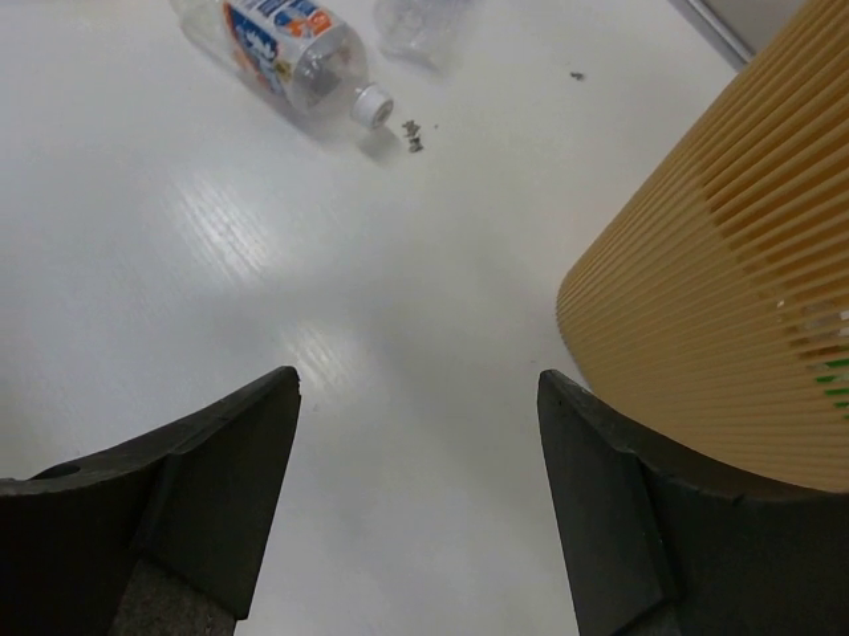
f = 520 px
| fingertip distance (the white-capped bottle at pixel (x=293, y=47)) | 30.9 centimetres |
